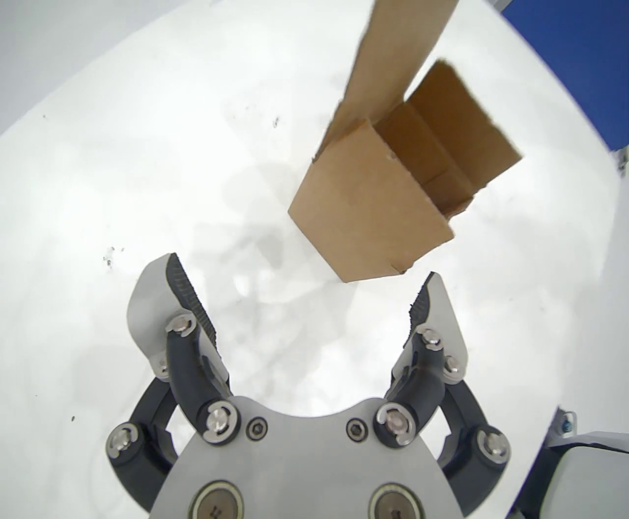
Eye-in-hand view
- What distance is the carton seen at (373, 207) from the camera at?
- Roughly 11.9 cm from the viewpoint.
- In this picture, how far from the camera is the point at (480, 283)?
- The depth is 24.3 cm.
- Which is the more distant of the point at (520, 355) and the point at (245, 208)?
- The point at (520, 355) is the farther one.
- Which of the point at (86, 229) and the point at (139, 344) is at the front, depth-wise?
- Should be the point at (139, 344).
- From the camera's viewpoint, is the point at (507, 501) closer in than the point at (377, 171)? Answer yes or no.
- No
